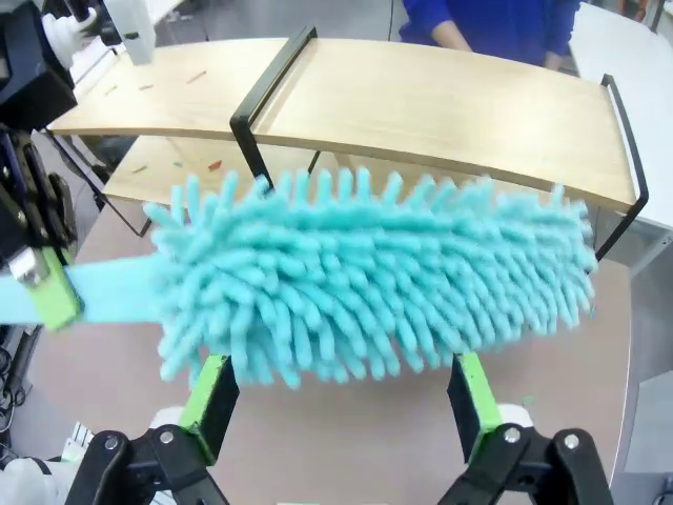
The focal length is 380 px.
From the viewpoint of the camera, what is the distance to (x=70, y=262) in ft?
0.552

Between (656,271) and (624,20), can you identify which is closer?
(624,20)

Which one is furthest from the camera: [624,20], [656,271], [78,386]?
[656,271]

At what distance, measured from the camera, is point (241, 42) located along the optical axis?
479 millimetres

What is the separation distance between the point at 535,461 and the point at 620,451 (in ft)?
5.183

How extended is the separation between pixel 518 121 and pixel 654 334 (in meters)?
1.530

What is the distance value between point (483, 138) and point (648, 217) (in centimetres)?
63.2

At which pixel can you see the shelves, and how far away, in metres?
[442, 99], 0.365 metres

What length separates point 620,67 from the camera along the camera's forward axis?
2.881ft

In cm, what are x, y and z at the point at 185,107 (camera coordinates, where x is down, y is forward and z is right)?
(-18.8, 42.0, -18.8)

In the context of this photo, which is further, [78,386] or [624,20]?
[624,20]

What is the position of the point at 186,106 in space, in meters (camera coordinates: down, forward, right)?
(-0.189, 0.419, -0.186)

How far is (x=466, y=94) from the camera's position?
36.5cm

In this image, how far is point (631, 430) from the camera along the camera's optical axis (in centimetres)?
105.3

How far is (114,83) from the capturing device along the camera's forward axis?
19.55 inches

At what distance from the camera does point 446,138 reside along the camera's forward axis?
0.338 metres

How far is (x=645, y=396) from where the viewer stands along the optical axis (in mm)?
1062

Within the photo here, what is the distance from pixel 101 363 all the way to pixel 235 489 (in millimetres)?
371
